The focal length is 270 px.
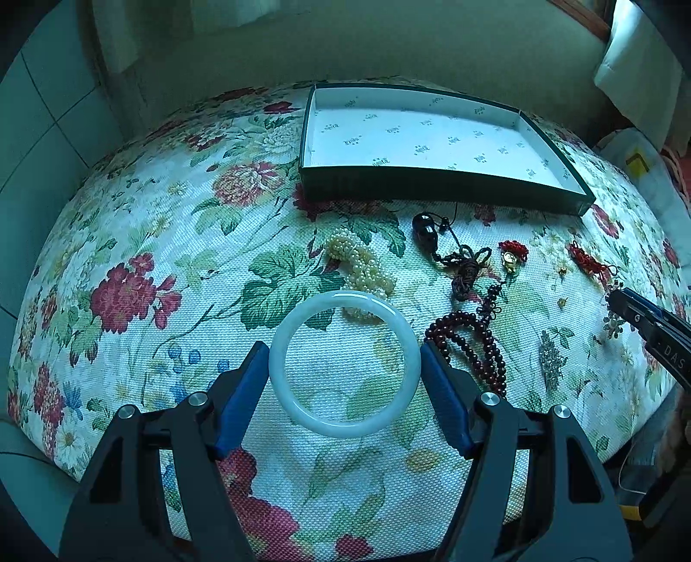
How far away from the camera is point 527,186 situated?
0.635 feet

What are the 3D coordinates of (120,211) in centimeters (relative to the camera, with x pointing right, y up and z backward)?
(-26.2, 7.9, -22.1)

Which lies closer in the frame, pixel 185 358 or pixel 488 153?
pixel 185 358

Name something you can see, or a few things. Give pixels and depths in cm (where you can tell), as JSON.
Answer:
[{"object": "flowered worktop", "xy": [129, 241], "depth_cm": 19.7}, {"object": "knotted cord", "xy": [425, 229]}]

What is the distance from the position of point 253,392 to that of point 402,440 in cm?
8.9

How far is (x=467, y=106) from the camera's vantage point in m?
0.306

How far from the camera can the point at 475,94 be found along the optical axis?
487 mm

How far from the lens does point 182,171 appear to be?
248 millimetres

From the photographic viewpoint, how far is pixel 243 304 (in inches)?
6.62

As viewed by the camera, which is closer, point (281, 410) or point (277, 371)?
point (277, 371)

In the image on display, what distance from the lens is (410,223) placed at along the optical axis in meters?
0.204

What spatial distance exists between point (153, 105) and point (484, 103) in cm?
74.3

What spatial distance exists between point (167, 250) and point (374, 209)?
180mm

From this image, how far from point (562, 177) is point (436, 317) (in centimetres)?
29.0

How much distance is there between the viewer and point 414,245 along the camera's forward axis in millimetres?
194

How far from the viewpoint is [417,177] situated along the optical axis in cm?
19.4

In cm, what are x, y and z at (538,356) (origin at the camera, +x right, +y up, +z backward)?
(13.9, -5.5, -14.8)

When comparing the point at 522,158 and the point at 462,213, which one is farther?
the point at 522,158
